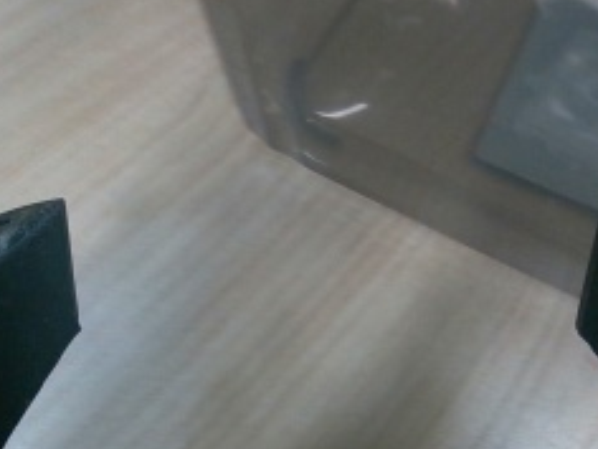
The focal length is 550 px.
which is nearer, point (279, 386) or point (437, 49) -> point (279, 386)
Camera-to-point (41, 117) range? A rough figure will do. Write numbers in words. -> seventeen centimetres
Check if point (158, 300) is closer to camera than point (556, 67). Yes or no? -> yes
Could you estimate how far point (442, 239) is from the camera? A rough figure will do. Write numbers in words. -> fifteen centimetres
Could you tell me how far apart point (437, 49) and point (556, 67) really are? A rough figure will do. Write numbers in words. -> four centimetres
